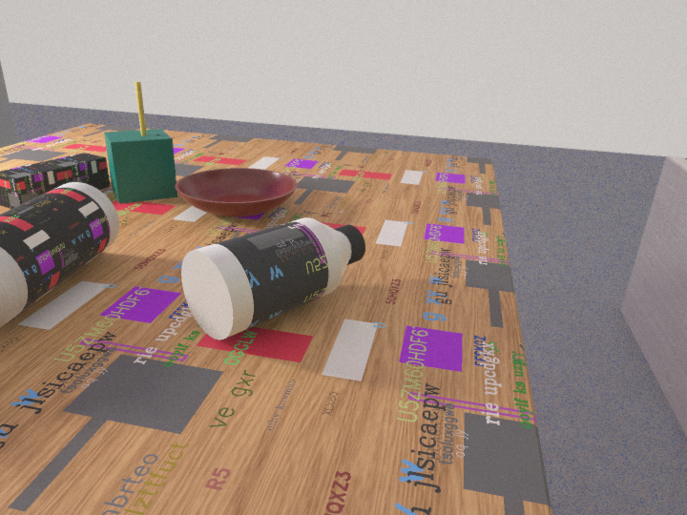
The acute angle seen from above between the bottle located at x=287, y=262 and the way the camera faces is 44 degrees.
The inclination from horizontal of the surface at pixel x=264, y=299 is 89 degrees.
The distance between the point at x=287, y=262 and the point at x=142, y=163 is 301 mm.
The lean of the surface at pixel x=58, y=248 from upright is 16 degrees.
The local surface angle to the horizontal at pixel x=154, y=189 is 90 degrees.
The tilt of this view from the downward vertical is 65 degrees.
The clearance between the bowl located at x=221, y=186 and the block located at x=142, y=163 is 15 mm.
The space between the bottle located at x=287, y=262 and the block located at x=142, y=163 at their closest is 237 mm.
